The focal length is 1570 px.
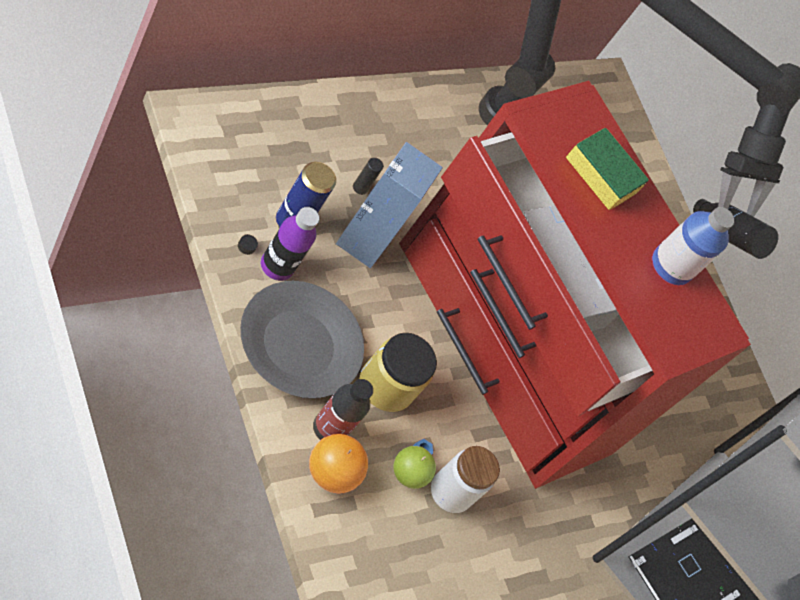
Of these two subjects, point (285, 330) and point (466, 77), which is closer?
point (285, 330)

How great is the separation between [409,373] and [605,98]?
0.786m

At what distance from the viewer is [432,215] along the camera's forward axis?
2345 mm

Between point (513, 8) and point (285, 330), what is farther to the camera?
point (513, 8)

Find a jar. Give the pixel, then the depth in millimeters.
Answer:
(399, 371), 2212 millimeters

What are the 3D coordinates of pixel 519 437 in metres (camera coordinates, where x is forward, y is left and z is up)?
(2.300, -0.175, -0.201)

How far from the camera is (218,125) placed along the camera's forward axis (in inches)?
95.15

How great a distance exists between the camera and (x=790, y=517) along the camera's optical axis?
216.1cm

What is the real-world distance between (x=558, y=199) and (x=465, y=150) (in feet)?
0.470

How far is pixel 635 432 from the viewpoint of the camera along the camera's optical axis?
2.310m

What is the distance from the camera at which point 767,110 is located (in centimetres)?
242.3

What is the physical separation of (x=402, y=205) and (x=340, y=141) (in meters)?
0.277

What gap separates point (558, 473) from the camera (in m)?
2.297

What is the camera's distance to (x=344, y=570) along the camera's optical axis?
2149mm

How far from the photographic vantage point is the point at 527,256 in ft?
6.804

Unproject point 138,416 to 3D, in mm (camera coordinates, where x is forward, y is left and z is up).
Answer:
(3068, 510, -227)

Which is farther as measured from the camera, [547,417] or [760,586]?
[547,417]

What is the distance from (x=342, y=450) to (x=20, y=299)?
1.572 feet

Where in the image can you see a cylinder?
(368, 175)
